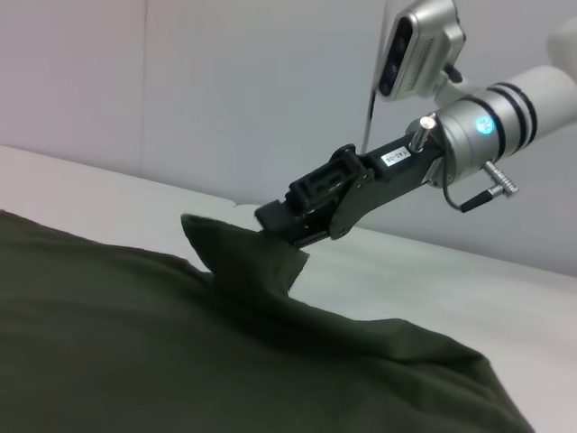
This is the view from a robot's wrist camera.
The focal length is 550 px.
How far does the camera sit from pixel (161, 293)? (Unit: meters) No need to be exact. 0.52 m
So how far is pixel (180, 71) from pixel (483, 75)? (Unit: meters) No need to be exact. 0.46 m
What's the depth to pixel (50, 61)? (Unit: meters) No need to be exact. 0.98 m
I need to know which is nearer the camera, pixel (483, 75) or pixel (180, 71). pixel (483, 75)
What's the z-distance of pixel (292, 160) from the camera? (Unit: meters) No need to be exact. 0.86 m
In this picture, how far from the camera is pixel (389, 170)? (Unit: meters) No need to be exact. 0.45 m
